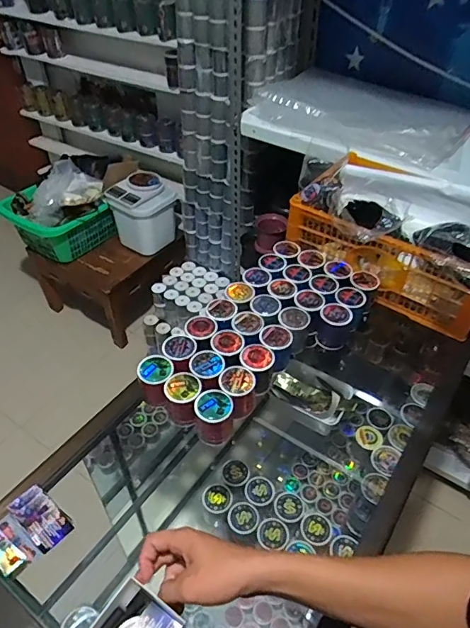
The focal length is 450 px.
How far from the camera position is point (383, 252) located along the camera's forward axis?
847 mm

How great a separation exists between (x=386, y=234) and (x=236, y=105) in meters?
0.60

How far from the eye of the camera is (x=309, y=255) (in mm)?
911

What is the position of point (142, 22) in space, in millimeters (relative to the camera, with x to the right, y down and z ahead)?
(-307, -967, 1499)

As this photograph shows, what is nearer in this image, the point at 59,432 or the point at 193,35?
the point at 193,35

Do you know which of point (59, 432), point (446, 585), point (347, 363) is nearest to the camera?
point (446, 585)

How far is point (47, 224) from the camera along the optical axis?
1710mm

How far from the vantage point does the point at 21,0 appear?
1.85 meters

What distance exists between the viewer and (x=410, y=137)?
100.7cm

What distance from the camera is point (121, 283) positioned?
1.78 meters

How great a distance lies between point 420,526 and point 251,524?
966mm

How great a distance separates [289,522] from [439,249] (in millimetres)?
539

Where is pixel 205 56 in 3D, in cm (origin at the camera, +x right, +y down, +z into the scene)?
(-8.2, -72.1, 126.5)

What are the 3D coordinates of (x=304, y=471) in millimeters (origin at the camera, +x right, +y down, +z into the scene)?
(186, 418, 1205)

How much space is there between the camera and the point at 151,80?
1.68 metres

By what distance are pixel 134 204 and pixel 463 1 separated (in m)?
1.16

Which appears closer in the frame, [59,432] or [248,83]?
[248,83]

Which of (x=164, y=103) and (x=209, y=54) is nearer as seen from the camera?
(x=209, y=54)

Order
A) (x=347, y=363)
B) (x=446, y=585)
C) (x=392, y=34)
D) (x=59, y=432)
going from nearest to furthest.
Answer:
(x=446, y=585) → (x=347, y=363) → (x=392, y=34) → (x=59, y=432)

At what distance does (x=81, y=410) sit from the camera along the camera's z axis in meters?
1.71

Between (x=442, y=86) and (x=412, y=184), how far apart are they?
50.4 cm

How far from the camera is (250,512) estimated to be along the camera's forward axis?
82.0cm

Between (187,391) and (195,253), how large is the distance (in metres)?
1.17
